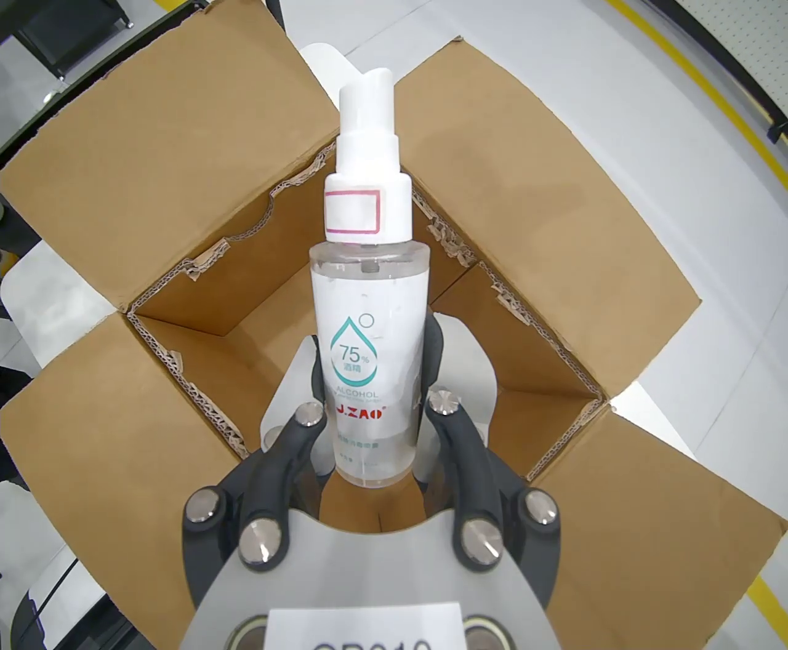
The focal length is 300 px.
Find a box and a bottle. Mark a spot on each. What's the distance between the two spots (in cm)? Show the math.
Box: pixel (176, 183), depth ≈ 20.2 cm
Bottle: pixel (370, 271), depth ≈ 8.6 cm
Offset in the image plane ≈ 16.8 cm
Depth offset = 20.2 - 8.6 = 11.6 cm
Distance = sqrt(offset in the image plane^2 + depth offset^2) = sqrt(16.8^2 + 11.6^2) = 20.4 cm
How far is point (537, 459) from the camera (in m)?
0.230
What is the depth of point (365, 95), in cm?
8.2
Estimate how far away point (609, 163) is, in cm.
110.9
